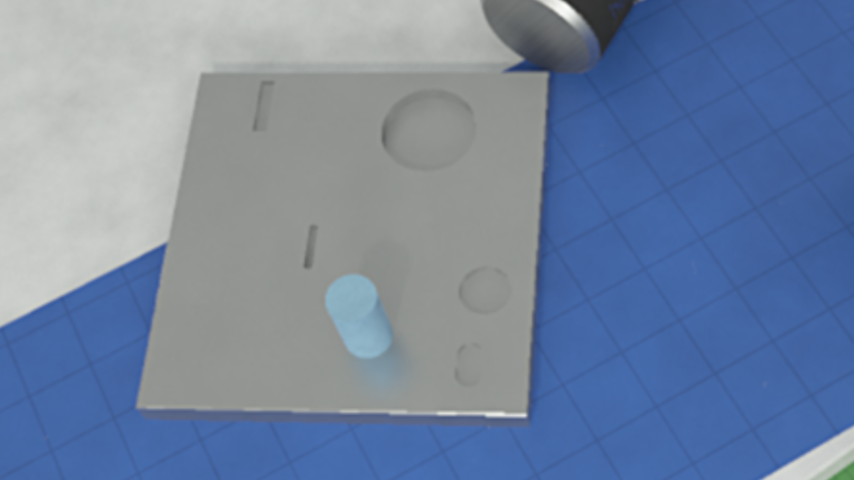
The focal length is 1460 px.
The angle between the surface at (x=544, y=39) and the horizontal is 90 deg.
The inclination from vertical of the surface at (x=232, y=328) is 90 deg.
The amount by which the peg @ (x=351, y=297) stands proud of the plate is 45 mm.
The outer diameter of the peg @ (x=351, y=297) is 25 mm.
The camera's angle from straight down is 29 deg.
